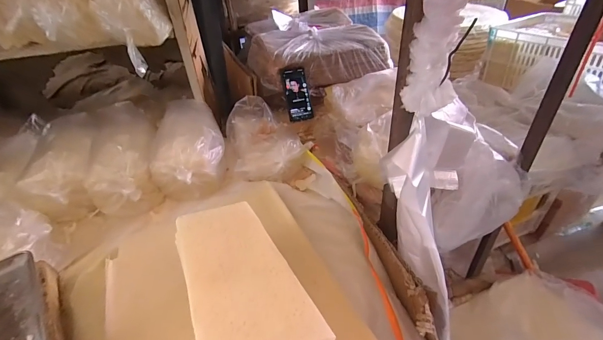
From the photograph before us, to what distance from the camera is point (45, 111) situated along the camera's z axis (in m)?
1.181

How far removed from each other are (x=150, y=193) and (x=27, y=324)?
0.321m

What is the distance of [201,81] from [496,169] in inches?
31.42

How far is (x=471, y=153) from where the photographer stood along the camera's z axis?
0.630 m

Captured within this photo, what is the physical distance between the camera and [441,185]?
429mm

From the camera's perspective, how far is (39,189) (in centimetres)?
65.7

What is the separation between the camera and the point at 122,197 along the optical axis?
65.0 cm

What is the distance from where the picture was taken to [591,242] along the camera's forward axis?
141.4cm

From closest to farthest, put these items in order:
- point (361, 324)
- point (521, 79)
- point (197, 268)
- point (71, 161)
1. point (197, 268)
2. point (361, 324)
3. point (71, 161)
4. point (521, 79)

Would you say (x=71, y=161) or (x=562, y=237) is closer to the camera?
(x=71, y=161)

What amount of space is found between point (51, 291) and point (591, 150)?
1.648 m

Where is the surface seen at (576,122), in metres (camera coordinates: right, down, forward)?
(1.029, -0.176, 1.130)

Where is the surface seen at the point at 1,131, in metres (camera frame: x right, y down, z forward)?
(-1.140, -0.148, 1.148)

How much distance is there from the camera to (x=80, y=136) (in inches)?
29.00

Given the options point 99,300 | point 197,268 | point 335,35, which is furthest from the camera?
point 335,35

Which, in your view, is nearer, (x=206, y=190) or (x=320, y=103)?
(x=206, y=190)

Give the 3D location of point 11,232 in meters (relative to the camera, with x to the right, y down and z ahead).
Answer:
(-0.519, 0.111, 0.541)

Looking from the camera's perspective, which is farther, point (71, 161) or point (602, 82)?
point (602, 82)

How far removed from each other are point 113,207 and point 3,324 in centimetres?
28.8

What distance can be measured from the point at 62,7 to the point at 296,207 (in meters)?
0.645

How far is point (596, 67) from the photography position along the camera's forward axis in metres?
1.119

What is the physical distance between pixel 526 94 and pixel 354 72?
89.6cm

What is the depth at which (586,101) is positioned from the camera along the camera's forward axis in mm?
1039
